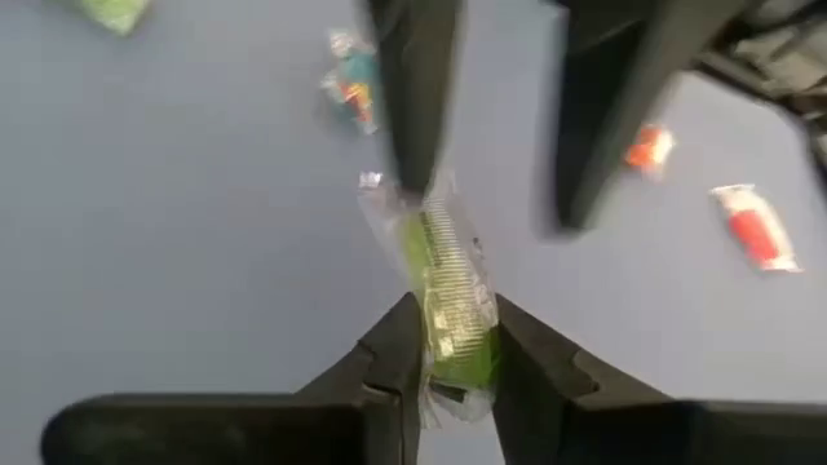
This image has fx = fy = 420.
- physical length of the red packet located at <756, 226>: 7.4 centimetres
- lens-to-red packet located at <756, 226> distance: 31.7 centimetres
